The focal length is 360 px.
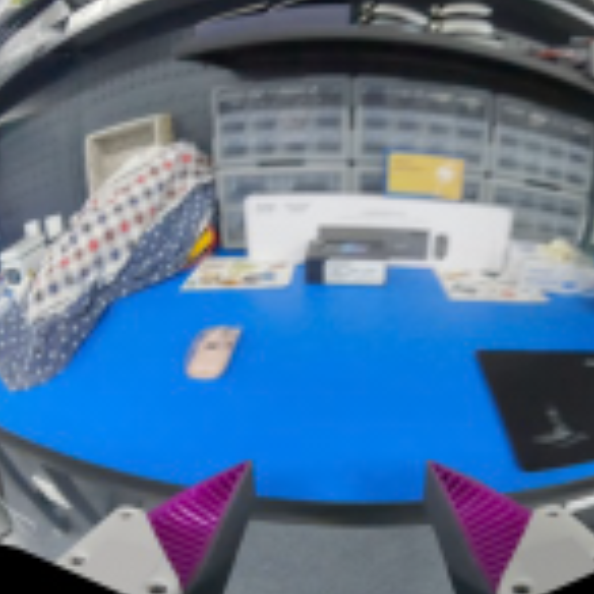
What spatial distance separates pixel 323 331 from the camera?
513 mm

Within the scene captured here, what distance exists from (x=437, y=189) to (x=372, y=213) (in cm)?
13.6

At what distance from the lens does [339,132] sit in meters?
0.67

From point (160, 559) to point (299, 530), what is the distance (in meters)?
1.15

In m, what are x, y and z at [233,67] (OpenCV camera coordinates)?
(-0.174, -0.584, 0.751)

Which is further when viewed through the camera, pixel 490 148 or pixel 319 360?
pixel 490 148

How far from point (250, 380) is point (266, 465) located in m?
0.13

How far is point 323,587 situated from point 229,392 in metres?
0.85

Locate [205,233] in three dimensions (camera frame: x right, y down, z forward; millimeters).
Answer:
(-206, -143, 774)

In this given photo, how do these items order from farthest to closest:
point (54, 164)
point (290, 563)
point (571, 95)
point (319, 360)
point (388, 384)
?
point (54, 164) > point (290, 563) > point (571, 95) > point (319, 360) > point (388, 384)

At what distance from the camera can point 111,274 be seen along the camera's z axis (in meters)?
0.63

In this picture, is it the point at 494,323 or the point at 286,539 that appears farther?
the point at 286,539

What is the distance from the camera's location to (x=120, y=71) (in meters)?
0.78

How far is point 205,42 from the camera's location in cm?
47.9

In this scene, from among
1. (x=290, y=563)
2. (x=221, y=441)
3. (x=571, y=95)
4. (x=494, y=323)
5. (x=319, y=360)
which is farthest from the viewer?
(x=290, y=563)

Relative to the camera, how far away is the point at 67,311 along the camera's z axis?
55.0 cm

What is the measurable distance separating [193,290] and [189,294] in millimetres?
16

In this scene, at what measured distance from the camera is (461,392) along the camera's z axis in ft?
1.24

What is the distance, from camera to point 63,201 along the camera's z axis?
1002 millimetres

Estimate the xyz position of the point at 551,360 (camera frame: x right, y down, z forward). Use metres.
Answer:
(0.358, 0.083, 0.405)

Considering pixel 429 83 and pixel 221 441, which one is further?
pixel 429 83

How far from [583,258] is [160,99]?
112.4cm

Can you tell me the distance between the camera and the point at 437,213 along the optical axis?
25.39 inches
